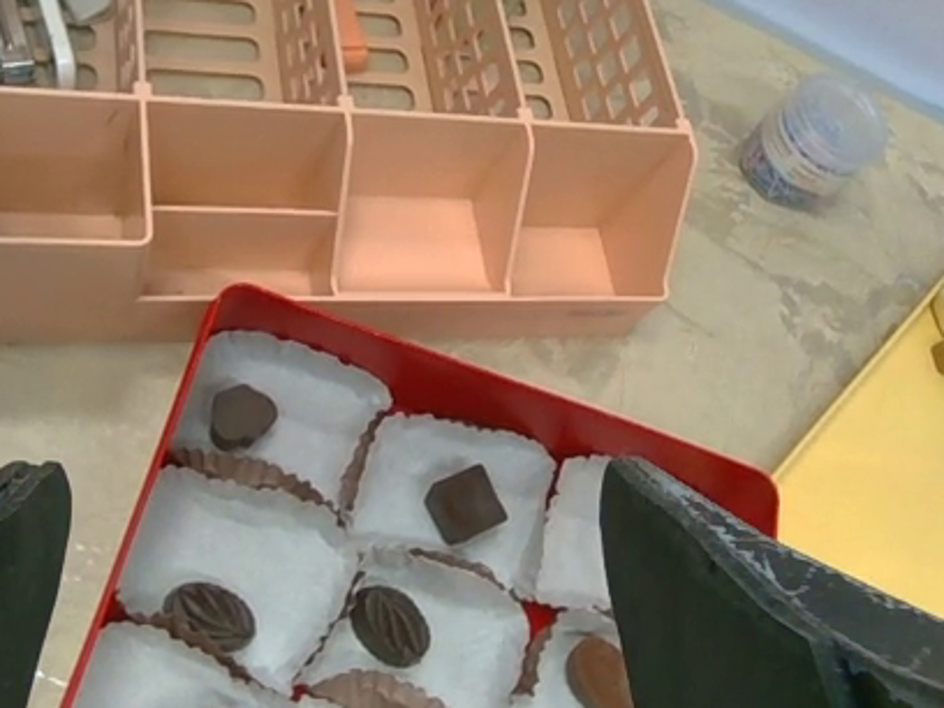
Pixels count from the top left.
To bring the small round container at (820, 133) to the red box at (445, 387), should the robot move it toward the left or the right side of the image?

Left.

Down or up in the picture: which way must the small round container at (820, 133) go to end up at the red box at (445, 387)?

Down.

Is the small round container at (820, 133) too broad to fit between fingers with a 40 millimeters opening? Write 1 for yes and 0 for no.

1

